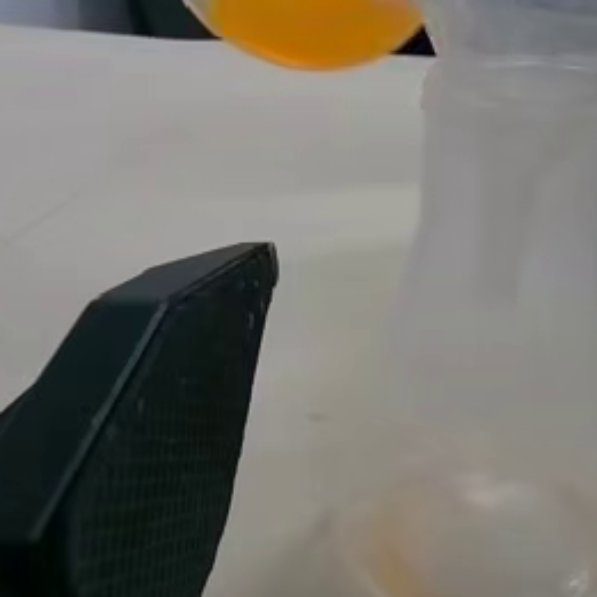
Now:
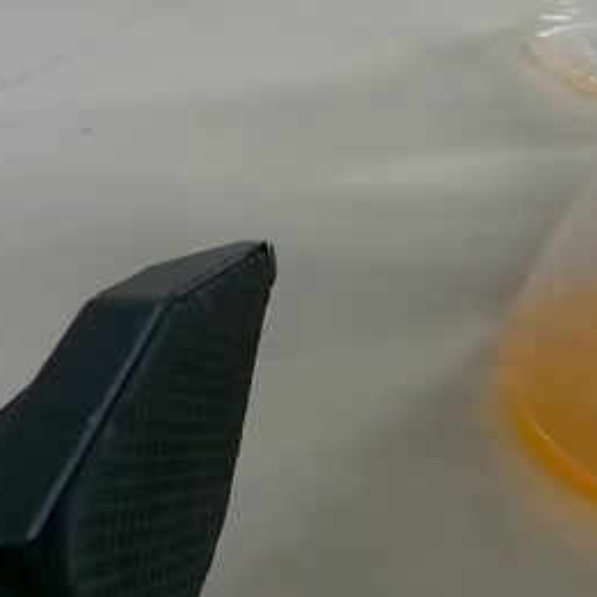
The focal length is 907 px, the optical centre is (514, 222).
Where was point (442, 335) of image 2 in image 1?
[278, 513]
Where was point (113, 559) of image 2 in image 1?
on the gripper
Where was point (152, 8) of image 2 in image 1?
out of view
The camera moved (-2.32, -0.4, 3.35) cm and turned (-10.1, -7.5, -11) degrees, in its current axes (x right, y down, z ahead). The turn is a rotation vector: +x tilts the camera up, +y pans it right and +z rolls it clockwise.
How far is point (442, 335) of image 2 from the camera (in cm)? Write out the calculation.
Match in image 1: (278, 513)
Lens distortion: small
Without the rotation = (278, 513) rotated by (10.1, 7.5, 11) degrees = (374, 304)
Parallax in x = 374 − 442 = -68 px
Pixels from centre = 374 − 514 = -140 px
Depth = (focal length × move right − pixels from centre × move ahead) ÷ parallax = (907 × (-2.32) − (-140) × 3.35) ÷ (-68) = (-2104.24 − (-469)) ÷ (-68) = -1635.24 ÷ (-68) = 24.0 cm
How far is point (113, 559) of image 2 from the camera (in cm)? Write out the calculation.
Match in image 1: it moves with the camera, so can't triangulate
Depth ≈ 6.2 cm
